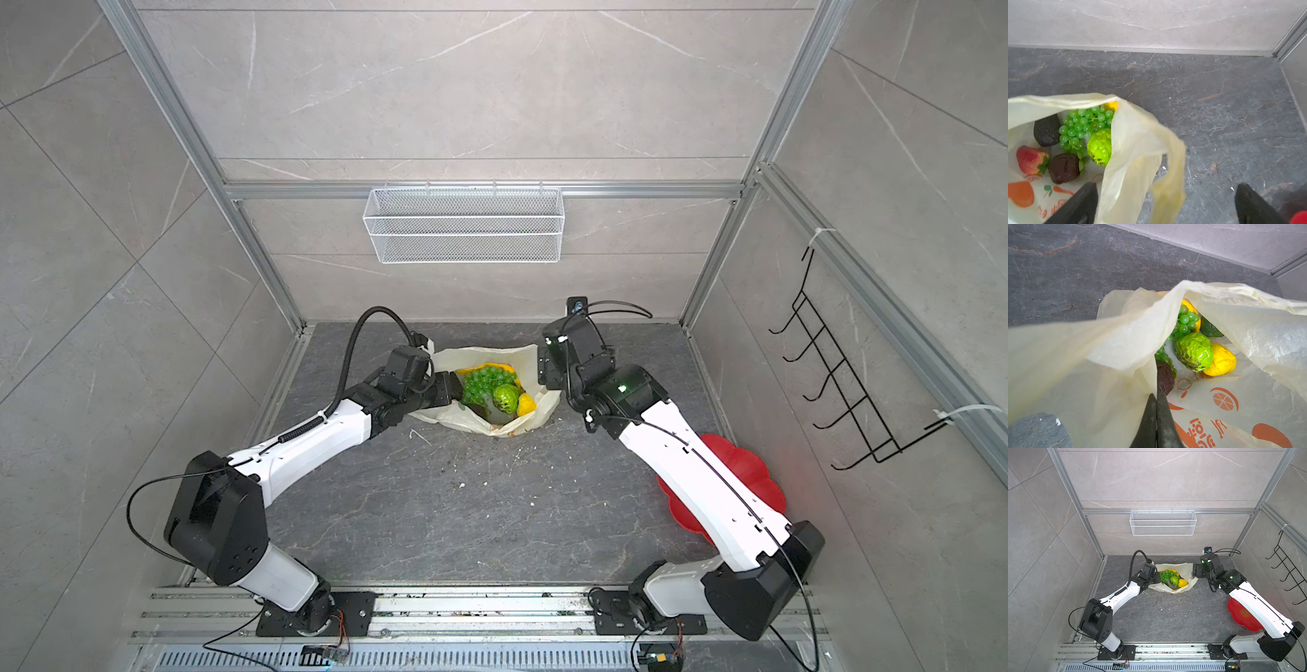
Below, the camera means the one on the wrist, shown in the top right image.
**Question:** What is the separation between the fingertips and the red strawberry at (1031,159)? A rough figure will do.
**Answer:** 0.40 metres from the fingertips.

